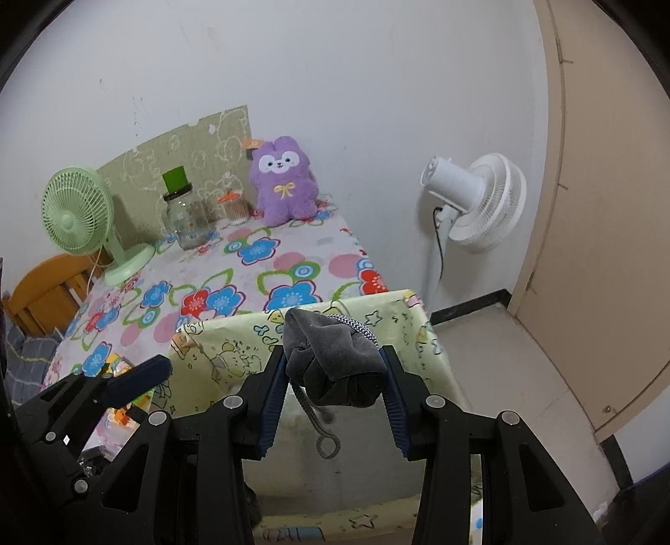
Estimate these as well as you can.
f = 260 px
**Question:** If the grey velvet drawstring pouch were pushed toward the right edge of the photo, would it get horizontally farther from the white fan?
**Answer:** no

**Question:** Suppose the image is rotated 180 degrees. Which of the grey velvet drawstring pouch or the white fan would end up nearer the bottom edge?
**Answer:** the white fan

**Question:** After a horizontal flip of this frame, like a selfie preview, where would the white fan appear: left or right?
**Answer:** left

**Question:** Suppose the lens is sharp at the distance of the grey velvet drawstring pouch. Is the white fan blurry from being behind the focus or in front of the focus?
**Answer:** behind the focus

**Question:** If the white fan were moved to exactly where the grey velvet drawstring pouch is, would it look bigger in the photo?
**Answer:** yes

